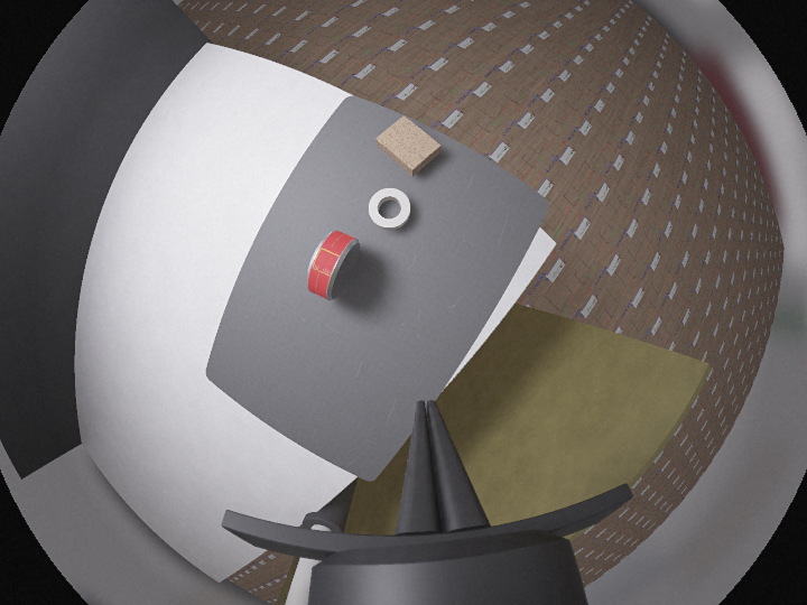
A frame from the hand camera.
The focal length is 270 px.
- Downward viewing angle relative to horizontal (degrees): 84 degrees
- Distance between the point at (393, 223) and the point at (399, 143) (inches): 4.5 in
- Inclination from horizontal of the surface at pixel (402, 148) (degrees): 0 degrees
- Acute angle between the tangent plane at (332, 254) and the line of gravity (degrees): 71 degrees
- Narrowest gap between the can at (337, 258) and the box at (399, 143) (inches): 4.7 in
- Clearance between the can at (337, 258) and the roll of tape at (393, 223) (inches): 1.4 in
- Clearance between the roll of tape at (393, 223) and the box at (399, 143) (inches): 1.3 in
